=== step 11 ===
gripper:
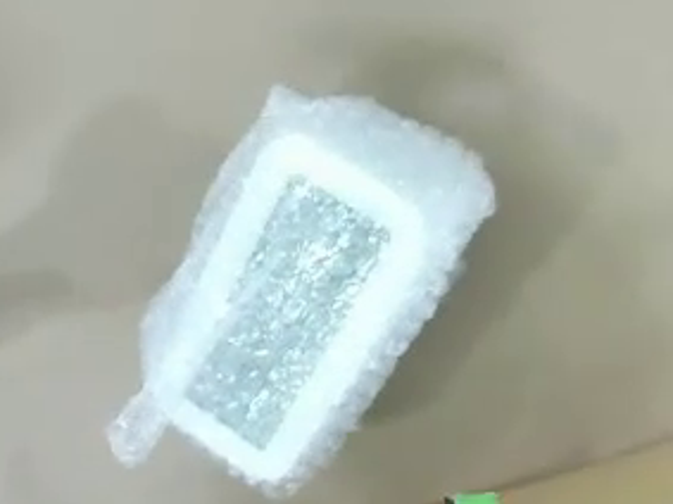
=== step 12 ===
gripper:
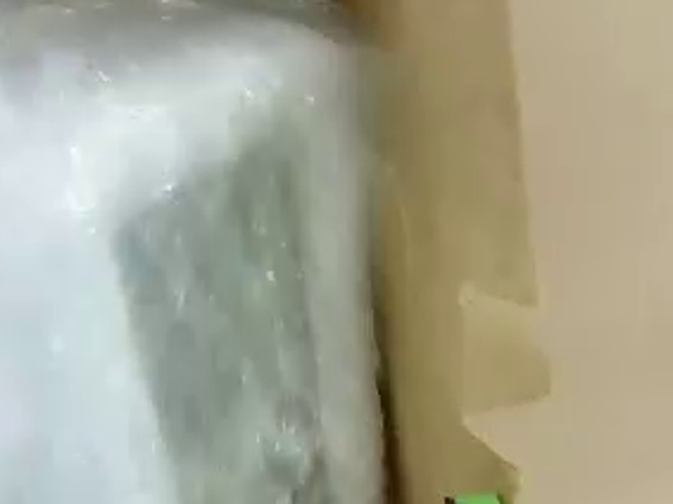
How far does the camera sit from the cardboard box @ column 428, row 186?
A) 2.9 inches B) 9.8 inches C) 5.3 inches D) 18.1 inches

C

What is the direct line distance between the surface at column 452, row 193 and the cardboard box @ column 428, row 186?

0.3 inches

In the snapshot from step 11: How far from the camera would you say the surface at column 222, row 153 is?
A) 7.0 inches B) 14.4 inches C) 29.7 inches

B

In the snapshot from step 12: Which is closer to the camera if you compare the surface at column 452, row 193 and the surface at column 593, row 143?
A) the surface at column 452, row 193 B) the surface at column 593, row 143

A

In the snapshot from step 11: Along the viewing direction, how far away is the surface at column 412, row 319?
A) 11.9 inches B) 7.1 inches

A

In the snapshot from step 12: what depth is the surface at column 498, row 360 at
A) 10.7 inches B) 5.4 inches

B

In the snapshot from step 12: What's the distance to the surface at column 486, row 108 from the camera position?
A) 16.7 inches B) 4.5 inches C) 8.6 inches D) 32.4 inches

B

